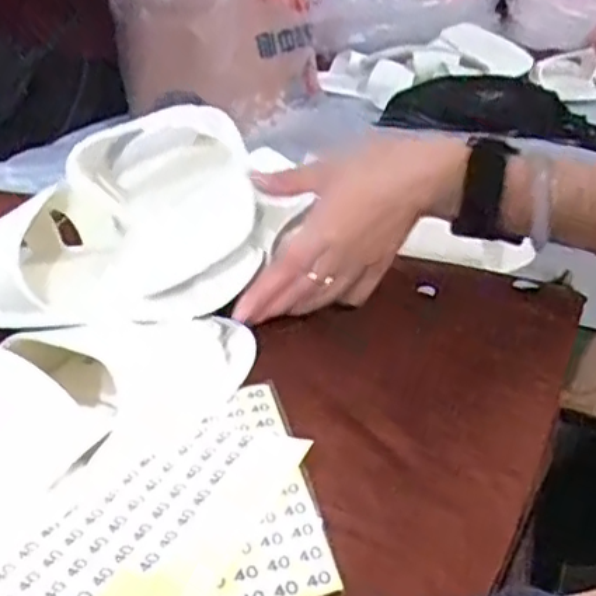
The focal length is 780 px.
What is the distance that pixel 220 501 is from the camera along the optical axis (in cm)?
37.1

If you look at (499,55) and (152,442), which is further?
(499,55)

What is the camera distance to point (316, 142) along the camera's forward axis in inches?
51.40

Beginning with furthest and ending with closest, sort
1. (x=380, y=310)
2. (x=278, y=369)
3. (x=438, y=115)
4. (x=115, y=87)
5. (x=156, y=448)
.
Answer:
(x=115, y=87)
(x=438, y=115)
(x=380, y=310)
(x=278, y=369)
(x=156, y=448)

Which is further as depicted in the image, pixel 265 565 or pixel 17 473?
pixel 17 473

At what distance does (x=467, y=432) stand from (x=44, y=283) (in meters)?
0.31

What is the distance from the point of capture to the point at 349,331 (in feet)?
1.66

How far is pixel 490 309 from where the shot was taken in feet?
1.66

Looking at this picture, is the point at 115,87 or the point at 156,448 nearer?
the point at 156,448

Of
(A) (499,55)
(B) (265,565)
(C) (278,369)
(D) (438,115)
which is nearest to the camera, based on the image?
(B) (265,565)

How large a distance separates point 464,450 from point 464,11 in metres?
1.67

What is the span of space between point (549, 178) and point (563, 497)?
460 mm

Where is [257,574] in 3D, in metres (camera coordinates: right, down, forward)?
(-0.017, 0.116, 0.329)

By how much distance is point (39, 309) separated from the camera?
0.51 meters

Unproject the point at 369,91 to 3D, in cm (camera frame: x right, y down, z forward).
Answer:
(14.2, -40.9, 155.1)

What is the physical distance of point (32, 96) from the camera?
1.42 metres

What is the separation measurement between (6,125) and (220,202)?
3.575 ft

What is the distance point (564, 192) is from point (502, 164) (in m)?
0.04

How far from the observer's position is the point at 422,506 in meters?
0.36

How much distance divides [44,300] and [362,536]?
0.931 feet

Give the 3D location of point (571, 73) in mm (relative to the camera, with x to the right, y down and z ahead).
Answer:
(564, -462, 1600)

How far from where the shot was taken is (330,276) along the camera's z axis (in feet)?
1.60

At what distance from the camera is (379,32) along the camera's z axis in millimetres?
2331
